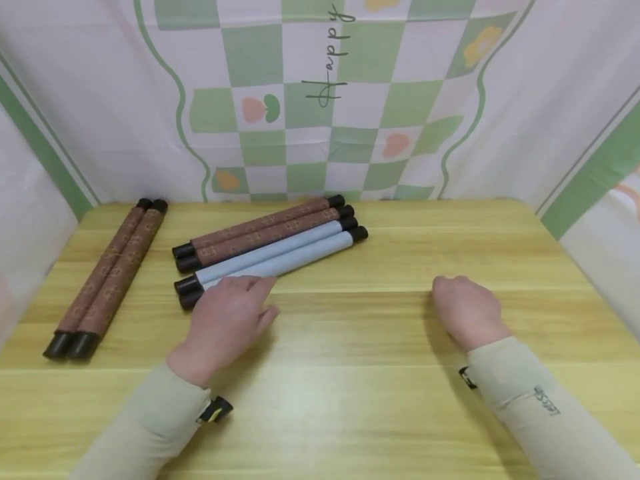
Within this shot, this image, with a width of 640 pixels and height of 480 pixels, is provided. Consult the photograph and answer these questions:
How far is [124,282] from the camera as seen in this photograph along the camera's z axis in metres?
0.53

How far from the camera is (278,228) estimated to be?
634 mm

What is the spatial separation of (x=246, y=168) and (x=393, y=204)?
0.35 metres

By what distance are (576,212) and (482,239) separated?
0.17m

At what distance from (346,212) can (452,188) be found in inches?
10.06

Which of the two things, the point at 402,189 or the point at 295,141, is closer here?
the point at 295,141

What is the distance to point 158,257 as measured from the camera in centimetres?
59.4

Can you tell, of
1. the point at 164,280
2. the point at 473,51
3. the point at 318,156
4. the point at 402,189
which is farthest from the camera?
the point at 402,189

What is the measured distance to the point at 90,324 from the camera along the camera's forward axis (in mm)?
459

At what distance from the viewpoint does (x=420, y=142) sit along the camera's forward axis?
63.3cm

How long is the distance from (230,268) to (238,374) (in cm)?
19.6

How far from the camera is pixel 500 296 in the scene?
607mm

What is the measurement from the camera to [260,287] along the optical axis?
1.401 feet

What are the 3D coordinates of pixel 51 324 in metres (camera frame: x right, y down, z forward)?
(-0.450, 0.159, 0.493)

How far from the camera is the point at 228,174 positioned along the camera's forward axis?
65.4 cm

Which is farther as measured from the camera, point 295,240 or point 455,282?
point 295,240

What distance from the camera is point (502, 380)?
38.9 centimetres

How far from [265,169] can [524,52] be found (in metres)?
0.49

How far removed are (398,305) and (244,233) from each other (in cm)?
32.0

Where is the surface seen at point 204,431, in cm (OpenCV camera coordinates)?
(-15.0, 27.7, 40.2)

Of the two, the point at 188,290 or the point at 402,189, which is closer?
the point at 188,290

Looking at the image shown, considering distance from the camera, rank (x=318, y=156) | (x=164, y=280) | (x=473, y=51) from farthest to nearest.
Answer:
(x=318, y=156), (x=164, y=280), (x=473, y=51)

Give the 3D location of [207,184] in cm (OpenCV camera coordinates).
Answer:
(-24.7, -13.5, 67.5)
